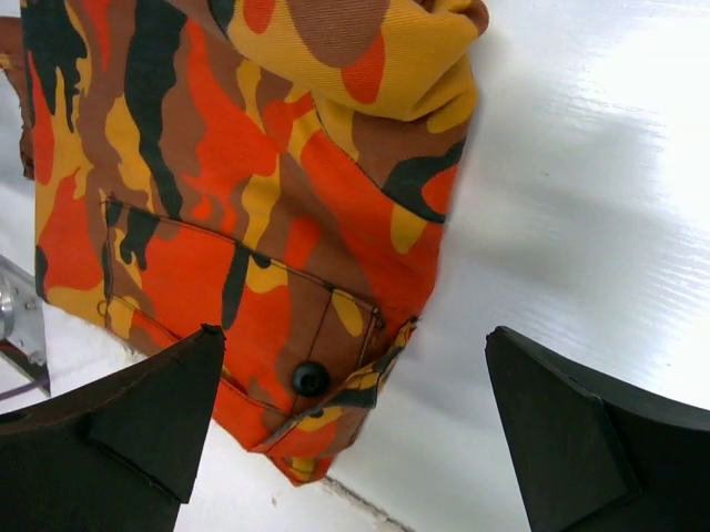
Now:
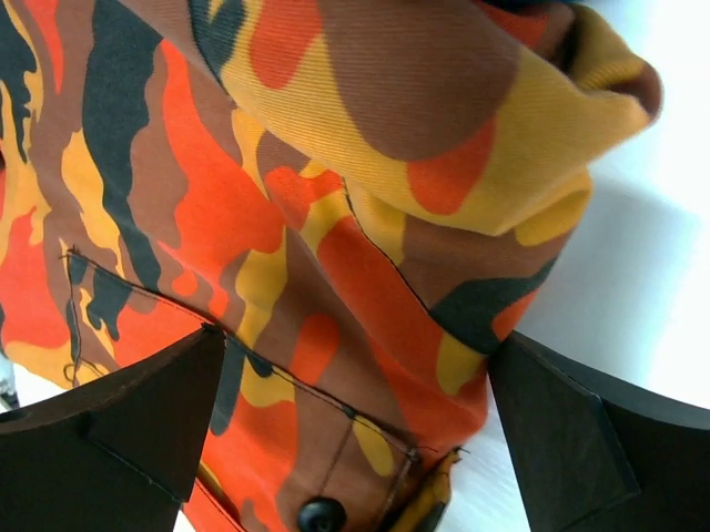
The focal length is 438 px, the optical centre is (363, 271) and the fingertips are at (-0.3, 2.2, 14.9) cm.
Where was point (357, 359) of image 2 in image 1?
[333, 243]
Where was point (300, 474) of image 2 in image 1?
[292, 344]
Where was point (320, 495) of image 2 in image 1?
[308, 360]
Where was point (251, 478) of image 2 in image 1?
[254, 353]
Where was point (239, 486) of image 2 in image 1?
[245, 363]
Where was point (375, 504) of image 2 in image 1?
[350, 360]
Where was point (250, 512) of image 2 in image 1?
[254, 384]
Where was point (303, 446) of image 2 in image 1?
[294, 320]
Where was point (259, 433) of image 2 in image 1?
[260, 314]
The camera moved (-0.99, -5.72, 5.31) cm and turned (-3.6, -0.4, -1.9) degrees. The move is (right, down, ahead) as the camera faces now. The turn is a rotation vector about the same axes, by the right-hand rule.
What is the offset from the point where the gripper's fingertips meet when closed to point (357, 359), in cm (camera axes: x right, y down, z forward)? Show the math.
In image 1: (333, 243)
Lens distortion: small
With the camera's turn undone = (333, 243) rotated by (3.6, 0.4, 1.9) degrees = (337, 214)
Disparity in y = 214 − 359 = -145 px
Pixels from centre = 214 − 271 = -57 px
Depth = (focal length × move down − pixels from centre × move ahead) ÷ disparity = (438 × (-5.72) − (-57) × 5.31) ÷ (-145) = (-2505.36 − (-302.67)) ÷ (-145) = -2202.69 ÷ (-145) = 15.2 cm
Right of the camera = (x − centre x) × depth ÷ focal length = (357 − 363) × 15.2 ÷ 438 = -0.2 cm
Down from the camera = (y − centre y) × depth ÷ focal length = (359 − 271) × 15.2 ÷ 438 = 3.1 cm
Offset = (right, down, depth) − fingertips = (-0.2, 3.1, 15.2) − (-0.3, 2.2, 14.9) = (0.1, 0.9, 0.3) cm
Would closing now pinch that exact spot? yes
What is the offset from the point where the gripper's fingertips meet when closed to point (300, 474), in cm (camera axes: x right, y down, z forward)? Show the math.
In image 1: (292, 344)
Lens distortion: small
With the camera's turn undone = (292, 344) rotated by (3.6, 0.4, 1.9) degrees = (294, 314)
Disparity in y = 314 − 474 = -160 px
Pixels from centre = 314 − 271 = 43 px
Depth = (focal length × move down − pixels from centre × move ahead) ÷ disparity = (438 × (-5.72) − 43 × 5.31) ÷ (-160) = (-2505.36 − 228.33) ÷ (-160) = -2733.69 ÷ (-160) = 17.1 cm
Right of the camera = (x − centre x) × depth ÷ focal length = (300 − 363) × 17.1 ÷ 438 = -2.5 cm
Down from the camera = (y − centre y) × depth ÷ focal length = (474 − 271) × 17.1 ÷ 438 = 7.9 cm
Offset = (right, down, depth) − fingertips = (-2.5, 7.9, 17.1) − (-0.3, 2.2, 14.9) = (-2.2, 5.7, 2.2) cm
Would closing now pinch that exact spot? no
